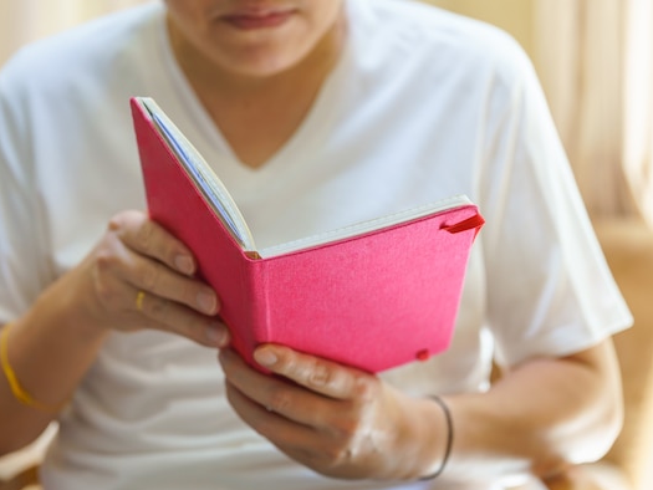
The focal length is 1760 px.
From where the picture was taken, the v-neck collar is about 1.183 m away.
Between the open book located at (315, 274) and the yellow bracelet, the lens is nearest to the open book.
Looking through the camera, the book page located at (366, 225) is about 0.943 m away.
